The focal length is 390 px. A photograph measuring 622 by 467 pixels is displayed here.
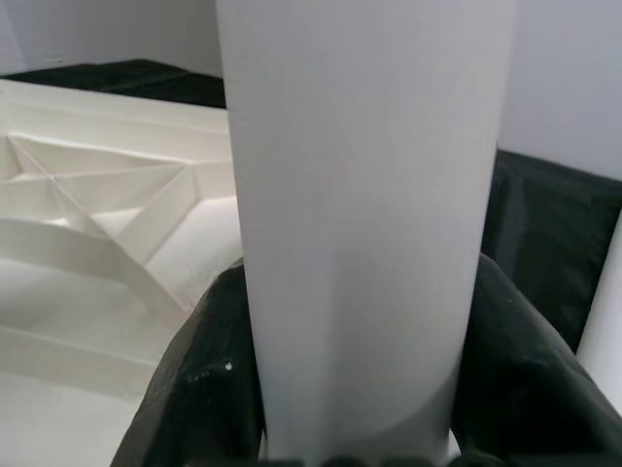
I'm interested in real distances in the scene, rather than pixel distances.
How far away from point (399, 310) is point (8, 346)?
21.3 cm

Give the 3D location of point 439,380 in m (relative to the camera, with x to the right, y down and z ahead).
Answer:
(0.020, 0.024, 0.061)

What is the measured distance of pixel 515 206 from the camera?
15.99 inches

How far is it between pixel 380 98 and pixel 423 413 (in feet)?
0.158

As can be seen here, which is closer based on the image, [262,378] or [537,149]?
[262,378]

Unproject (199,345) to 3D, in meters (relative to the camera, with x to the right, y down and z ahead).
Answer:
(-0.017, 0.018, 0.060)

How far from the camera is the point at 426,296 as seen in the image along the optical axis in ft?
0.183

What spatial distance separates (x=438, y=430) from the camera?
65mm

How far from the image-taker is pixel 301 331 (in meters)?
0.058

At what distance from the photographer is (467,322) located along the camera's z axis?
0.206 feet

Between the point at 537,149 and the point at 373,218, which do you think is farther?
the point at 537,149

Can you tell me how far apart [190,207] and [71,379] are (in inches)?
6.65

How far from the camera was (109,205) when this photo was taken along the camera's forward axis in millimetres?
296

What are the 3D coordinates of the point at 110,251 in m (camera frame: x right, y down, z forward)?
(-0.125, 0.016, 0.243)

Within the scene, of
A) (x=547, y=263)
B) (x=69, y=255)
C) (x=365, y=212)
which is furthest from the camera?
(x=547, y=263)

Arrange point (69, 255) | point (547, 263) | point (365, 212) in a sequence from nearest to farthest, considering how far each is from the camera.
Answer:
point (365, 212) → point (69, 255) → point (547, 263)

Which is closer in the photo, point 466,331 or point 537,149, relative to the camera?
point 466,331

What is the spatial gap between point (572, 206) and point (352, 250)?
0.462 metres

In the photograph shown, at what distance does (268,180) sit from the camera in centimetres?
5.4

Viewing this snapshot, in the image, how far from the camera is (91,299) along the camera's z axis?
8.94 inches

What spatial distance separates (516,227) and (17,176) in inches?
17.29

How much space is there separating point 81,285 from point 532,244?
0.362 metres

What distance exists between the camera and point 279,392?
0.205 ft
